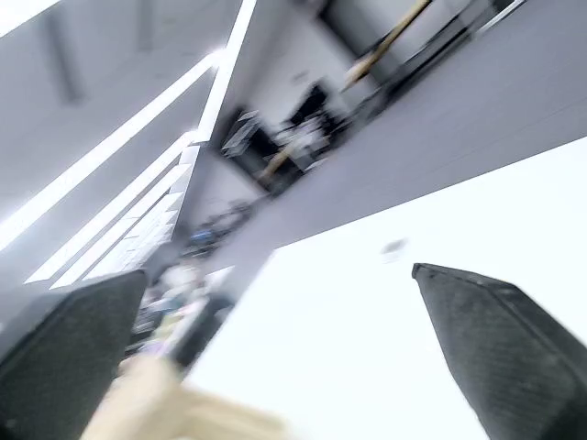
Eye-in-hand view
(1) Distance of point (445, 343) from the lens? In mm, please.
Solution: approximately 82 millimetres
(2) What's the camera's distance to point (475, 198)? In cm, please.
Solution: approximately 40.7 centimetres
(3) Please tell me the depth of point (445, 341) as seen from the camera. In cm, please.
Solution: approximately 8.2 centimetres
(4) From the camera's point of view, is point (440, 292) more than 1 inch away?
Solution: yep
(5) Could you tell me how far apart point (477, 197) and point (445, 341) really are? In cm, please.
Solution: approximately 40.6 centimetres
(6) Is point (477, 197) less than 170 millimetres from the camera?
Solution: nope
